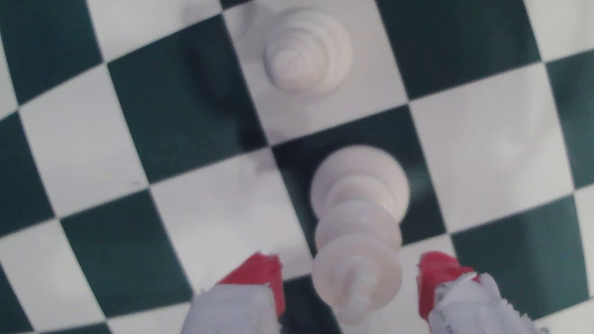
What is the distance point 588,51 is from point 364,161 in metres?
0.065

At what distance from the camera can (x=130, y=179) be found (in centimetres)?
14.9

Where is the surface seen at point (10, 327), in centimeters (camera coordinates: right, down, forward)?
(-11.3, 6.1, 17.2)

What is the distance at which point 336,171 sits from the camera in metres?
0.132

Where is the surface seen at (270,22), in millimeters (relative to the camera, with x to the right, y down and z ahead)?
(-7, -36, 134)

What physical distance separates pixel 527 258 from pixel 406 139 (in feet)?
0.157

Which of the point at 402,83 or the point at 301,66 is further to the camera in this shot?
the point at 402,83

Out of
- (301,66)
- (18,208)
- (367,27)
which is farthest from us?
(18,208)

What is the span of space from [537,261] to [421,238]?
0.034m

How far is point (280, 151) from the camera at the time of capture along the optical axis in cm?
14.1

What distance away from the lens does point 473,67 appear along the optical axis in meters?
0.130

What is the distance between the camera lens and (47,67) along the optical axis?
14.4 cm

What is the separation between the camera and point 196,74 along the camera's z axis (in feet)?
0.457

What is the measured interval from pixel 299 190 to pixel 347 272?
52mm

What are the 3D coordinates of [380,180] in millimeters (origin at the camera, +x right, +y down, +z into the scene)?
(19, 3, 128)

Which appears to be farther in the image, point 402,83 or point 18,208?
point 18,208

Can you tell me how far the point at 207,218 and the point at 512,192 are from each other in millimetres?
81

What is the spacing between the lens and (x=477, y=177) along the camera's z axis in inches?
5.39

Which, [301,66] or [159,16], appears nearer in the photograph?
[301,66]

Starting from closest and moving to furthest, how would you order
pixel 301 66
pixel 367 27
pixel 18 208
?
1. pixel 301 66
2. pixel 367 27
3. pixel 18 208

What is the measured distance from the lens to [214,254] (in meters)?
0.151

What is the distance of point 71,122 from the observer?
0.147 m

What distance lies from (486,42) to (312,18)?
0.141ft
